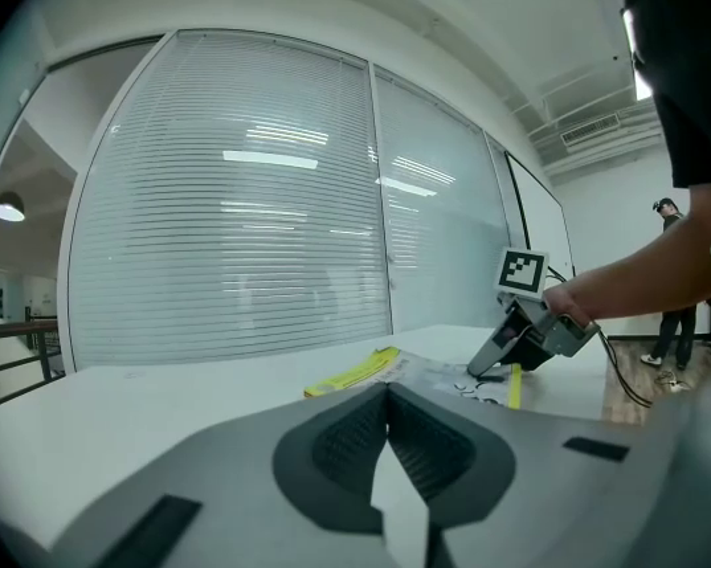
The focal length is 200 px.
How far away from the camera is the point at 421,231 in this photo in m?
0.83

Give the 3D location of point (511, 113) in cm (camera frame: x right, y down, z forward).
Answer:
(203.3, -235.7, 169.6)

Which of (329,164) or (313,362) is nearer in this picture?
(313,362)

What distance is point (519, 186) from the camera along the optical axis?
0.72m

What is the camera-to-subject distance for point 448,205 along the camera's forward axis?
3.035 ft

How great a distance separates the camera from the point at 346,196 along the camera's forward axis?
2.287 ft

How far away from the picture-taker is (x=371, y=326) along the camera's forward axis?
2.268 feet

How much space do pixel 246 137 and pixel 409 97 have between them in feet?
3.25

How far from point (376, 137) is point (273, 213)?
1.907 ft

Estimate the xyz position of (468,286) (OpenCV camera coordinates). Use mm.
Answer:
(579, 15, 933)

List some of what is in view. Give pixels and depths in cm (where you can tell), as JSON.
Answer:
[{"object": "person", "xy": [673, 282]}, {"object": "book", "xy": [356, 372], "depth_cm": 32.9}]

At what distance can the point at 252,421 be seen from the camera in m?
0.07

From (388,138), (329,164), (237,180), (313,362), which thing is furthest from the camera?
(388,138)

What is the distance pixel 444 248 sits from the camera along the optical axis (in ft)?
2.88

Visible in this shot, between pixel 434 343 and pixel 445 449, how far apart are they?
20.48 inches

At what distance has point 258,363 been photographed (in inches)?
18.79

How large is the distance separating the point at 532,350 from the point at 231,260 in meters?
0.71
